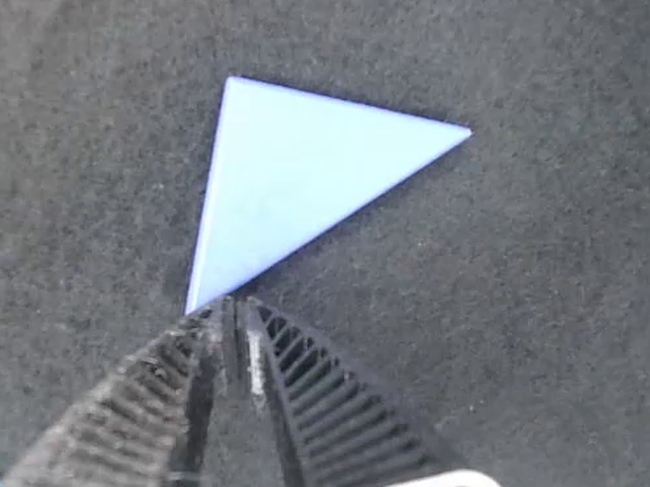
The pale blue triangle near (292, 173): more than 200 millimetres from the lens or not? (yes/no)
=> no
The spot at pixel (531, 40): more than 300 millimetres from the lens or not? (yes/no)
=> no
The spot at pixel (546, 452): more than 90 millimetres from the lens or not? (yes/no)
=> yes
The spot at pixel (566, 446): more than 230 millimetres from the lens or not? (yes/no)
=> no
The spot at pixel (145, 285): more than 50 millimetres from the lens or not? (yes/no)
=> yes
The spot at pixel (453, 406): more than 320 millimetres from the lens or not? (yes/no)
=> no
